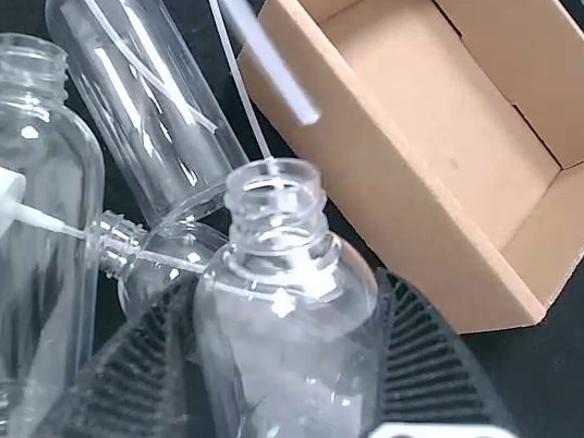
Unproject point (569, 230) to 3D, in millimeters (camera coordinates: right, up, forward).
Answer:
(125, -5, 227)

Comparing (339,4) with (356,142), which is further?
(339,4)

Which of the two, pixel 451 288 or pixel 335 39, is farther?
pixel 335 39

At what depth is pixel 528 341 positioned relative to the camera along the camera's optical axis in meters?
0.24

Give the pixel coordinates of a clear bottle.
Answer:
(281, 342)

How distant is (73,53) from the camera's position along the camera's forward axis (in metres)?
0.17

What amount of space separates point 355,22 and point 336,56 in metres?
0.10

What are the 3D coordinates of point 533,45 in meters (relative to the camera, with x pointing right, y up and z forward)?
(0.127, 0.092, 0.267)

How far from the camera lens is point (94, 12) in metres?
0.17

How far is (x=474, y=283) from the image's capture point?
0.19 m

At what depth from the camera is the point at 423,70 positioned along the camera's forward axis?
272 millimetres

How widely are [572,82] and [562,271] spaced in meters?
0.12

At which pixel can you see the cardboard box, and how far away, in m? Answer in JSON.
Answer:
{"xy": [450, 134], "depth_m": 0.265}

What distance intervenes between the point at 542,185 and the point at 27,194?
0.26 m

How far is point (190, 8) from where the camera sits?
0.733 ft

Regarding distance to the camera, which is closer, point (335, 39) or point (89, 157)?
point (89, 157)

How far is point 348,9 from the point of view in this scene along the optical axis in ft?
0.86

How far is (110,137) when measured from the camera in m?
0.18

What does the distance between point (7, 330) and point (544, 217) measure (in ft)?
0.79
